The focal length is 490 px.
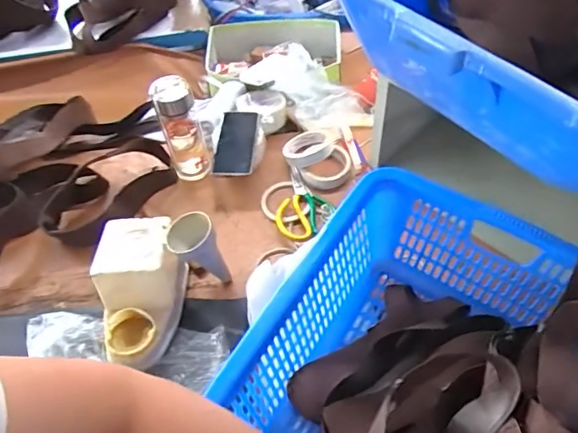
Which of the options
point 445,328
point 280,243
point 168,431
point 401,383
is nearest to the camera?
point 168,431

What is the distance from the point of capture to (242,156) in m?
0.902

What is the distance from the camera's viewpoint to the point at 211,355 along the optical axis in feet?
2.244

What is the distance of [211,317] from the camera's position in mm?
767

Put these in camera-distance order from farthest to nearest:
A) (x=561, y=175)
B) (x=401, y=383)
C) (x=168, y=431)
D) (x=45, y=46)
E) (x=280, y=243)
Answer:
(x=45, y=46), (x=280, y=243), (x=401, y=383), (x=561, y=175), (x=168, y=431)

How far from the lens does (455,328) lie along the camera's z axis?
663 millimetres

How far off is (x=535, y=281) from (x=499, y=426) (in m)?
0.223

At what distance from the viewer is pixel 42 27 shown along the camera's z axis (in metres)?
1.039

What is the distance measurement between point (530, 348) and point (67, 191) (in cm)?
78.5

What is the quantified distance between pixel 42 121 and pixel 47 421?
2.565ft

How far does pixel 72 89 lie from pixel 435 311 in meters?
0.891

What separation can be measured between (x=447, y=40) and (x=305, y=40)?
29.33 inches

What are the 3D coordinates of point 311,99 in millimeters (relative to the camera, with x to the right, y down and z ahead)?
(42, -223, 941)

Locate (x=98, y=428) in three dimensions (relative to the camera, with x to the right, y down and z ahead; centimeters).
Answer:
(-14.0, 15.6, 36.3)

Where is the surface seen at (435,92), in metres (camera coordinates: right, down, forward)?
(0.164, -0.140, 0.553)

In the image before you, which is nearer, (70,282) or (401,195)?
(401,195)

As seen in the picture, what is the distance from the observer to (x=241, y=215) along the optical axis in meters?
0.886

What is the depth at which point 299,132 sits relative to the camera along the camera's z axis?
3.287 feet

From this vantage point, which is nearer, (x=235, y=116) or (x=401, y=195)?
(x=401, y=195)

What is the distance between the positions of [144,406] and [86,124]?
0.767 m

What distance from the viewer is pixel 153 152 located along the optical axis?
0.933m

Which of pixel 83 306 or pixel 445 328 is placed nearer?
pixel 445 328

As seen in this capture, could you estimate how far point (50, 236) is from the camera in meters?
0.840
